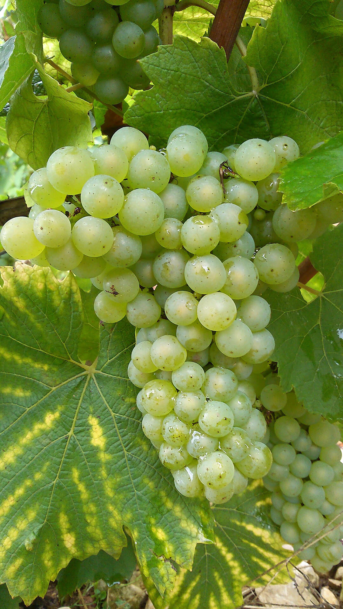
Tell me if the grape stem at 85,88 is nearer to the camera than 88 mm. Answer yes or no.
no
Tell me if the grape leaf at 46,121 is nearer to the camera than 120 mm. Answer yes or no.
no
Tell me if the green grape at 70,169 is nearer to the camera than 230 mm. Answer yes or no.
yes
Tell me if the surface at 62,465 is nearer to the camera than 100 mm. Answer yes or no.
no
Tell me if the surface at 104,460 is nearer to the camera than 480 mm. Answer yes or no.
yes
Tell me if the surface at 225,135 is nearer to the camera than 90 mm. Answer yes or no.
no
